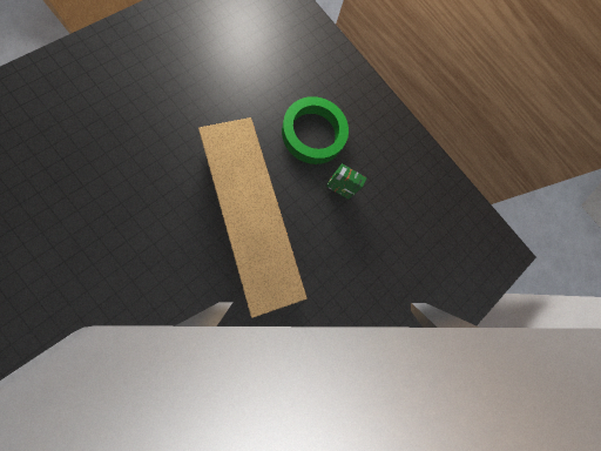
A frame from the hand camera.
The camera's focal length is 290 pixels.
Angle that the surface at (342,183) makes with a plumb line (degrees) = 1
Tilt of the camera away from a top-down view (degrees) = 15
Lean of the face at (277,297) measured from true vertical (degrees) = 90
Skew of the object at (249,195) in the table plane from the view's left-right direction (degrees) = 72
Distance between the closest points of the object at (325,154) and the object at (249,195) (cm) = 5
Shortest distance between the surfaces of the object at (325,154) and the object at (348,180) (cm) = 3
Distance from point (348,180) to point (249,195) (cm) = 14
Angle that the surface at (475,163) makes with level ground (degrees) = 90
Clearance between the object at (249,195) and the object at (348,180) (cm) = 10
